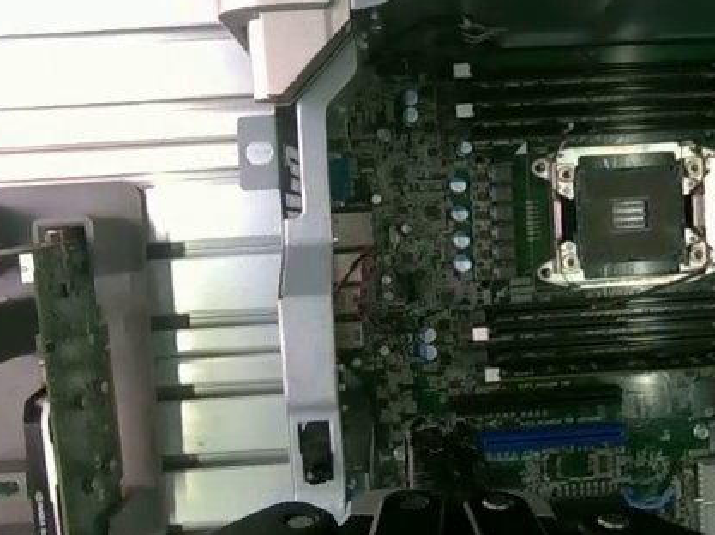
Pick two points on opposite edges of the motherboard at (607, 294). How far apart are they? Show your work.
Real span ≈ 24.0 cm
Opposite edges: (602, 49), (612, 495)
Apparent span = sqrt((612 - 602)^2 + (495 - 49)^2) = 446 px
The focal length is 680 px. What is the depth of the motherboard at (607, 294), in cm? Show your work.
Depth = focal length * real span / apparent span = 680 * 24.0 / 446 = 36.6 cm
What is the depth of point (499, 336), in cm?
35.7
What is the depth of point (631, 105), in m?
0.36
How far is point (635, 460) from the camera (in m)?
0.37
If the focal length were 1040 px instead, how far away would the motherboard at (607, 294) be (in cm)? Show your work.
Depth = focal length * real span / apparent span = 1040 * 24.0 / 446 = 56.0 cm
